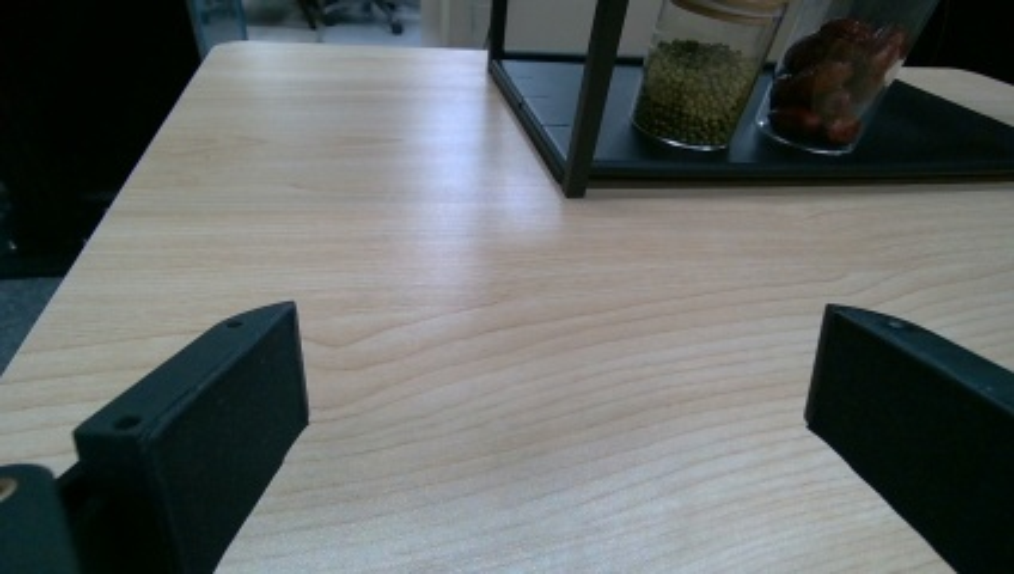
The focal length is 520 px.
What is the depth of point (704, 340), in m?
0.189
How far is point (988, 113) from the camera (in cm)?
46.4
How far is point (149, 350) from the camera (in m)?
0.159
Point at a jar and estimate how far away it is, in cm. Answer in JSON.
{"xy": [713, 34], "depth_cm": 27.1}
